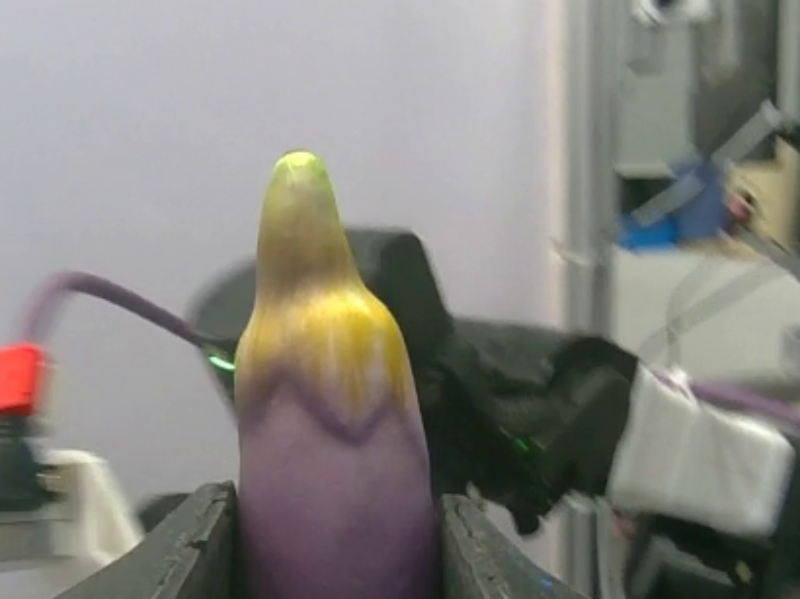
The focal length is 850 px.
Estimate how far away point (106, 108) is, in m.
0.50
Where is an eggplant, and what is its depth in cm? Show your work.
Position in the image: (334, 518)
Opposite edges: (239, 509), (436, 520)
Apparent size = √((436 - 239)² + (520 - 509)²) = 197 px
Actual size ≈ 3.0 cm
Distance from the camera = focal length · actual size / apparent size = 850 · 3.0 / 197 = 12.9 cm
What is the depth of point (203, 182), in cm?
53.6
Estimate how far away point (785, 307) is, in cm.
143.7
